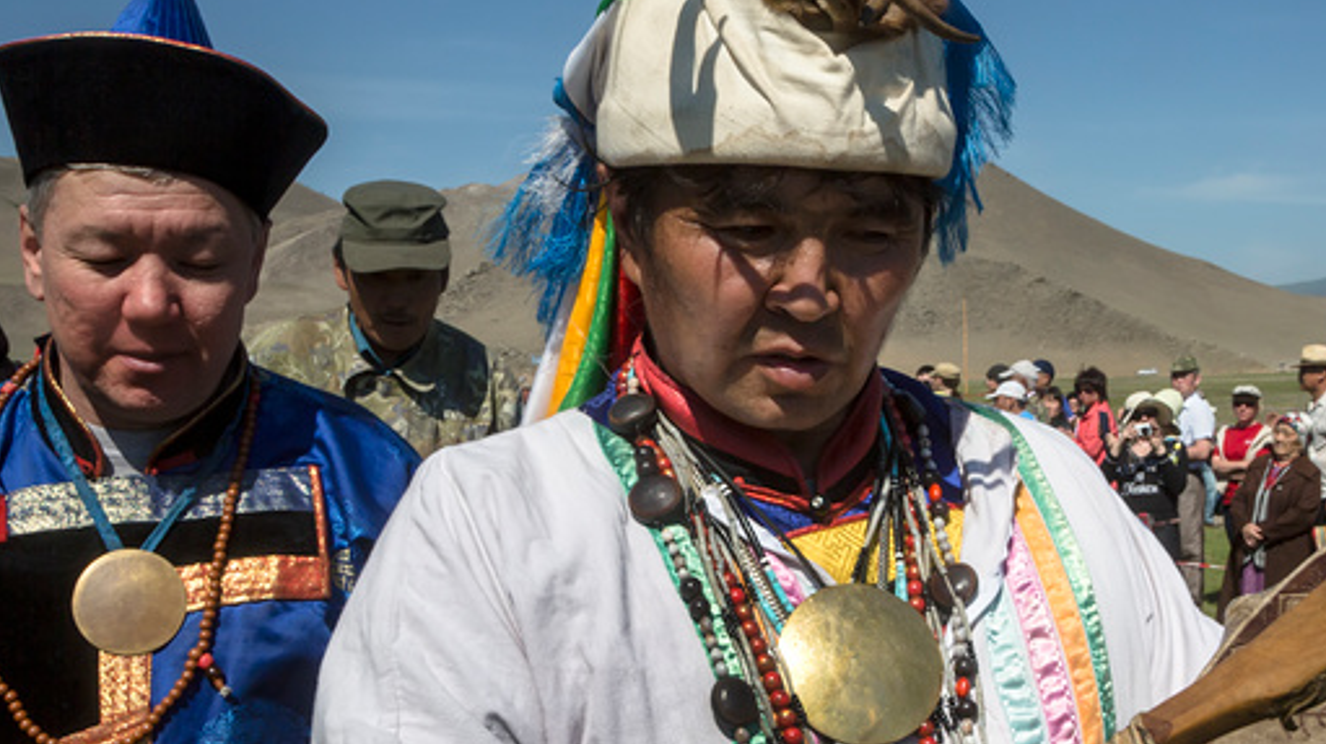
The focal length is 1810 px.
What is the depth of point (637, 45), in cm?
100.2
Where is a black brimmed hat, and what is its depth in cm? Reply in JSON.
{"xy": [156, 99], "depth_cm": 115.8}
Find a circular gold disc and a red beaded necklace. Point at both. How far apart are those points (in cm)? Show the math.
Circular gold disc: pixel (862, 664), depth ≈ 100.4 cm
Red beaded necklace: pixel (203, 623), depth ≈ 118.9 cm
Gap in the image plane ≈ 43.4 cm
Depth gap = 118.9 − 100.4 = 18.5 cm
Straight-line distance = √(gap in the image plane² + depth gap²) = √(43.4² + 18.5²) = 47.2 cm
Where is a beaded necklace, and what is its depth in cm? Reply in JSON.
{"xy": [759, 610], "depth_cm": 102.5}
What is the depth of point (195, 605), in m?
1.194
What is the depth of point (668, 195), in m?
1.023
